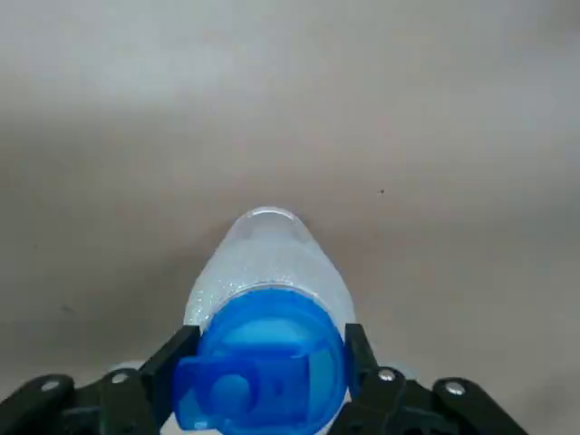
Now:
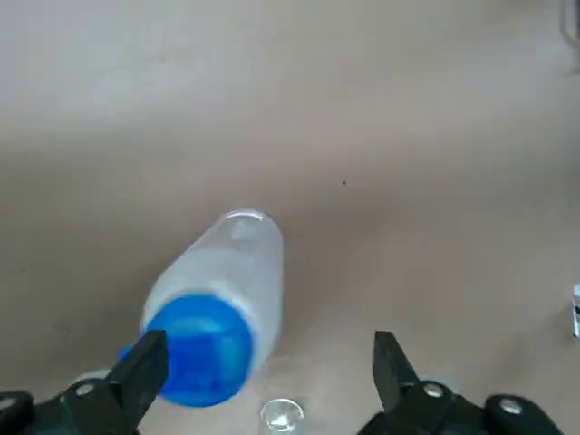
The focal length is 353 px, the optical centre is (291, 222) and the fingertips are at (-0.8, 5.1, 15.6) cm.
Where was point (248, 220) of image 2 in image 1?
[283, 217]
